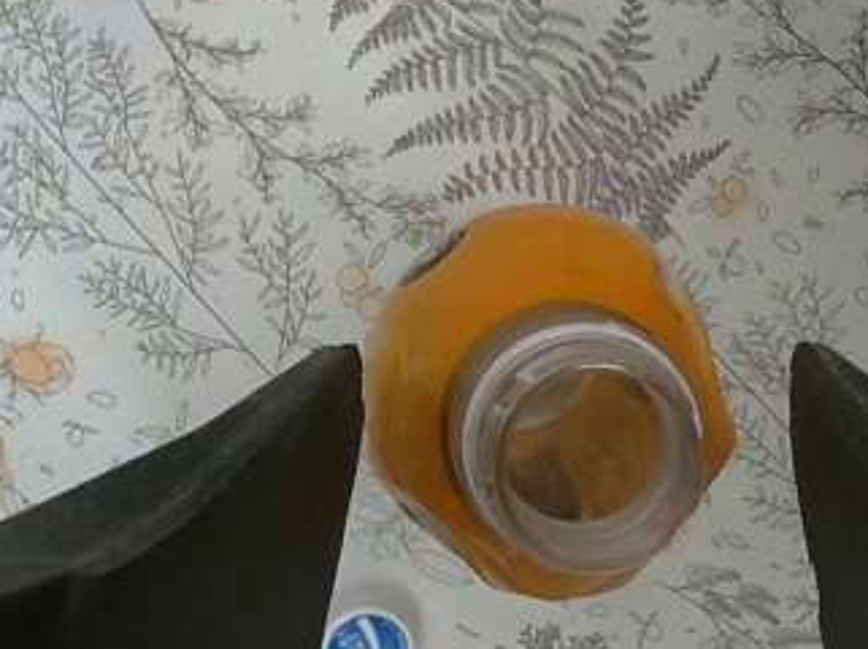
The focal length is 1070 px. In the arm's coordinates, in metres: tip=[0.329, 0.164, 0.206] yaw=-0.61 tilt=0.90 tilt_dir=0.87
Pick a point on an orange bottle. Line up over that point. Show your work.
Orange bottle: pixel (415, 385)
Spot straight below the gripper: (572, 370)
Offset right in the image ≈ -0.023 m
Offset up in the image ≈ -0.002 m
Image right, in the arm's axes = (cos(yaw), sin(yaw)) = (cos(-0.61), sin(-0.61)) = (0.820, -0.573)
Image up, in the arm's axes = (-sin(yaw), cos(yaw)) = (0.573, 0.820)
Move = offset right × image right + offset up × image up = -0.023 × (0.820, -0.573) + (-0.002) × (0.573, 0.820) = (-0.020, 0.012) m
New position = tip + move = (0.329, 0.164) + (-0.020, 0.012) = (0.309, 0.176) m
Distance to move = √((-0.020)² + 0.012²) = 0.023 m
Lined up before moving (within 0.02 m)? 0.023 ≥ 0.02, so no
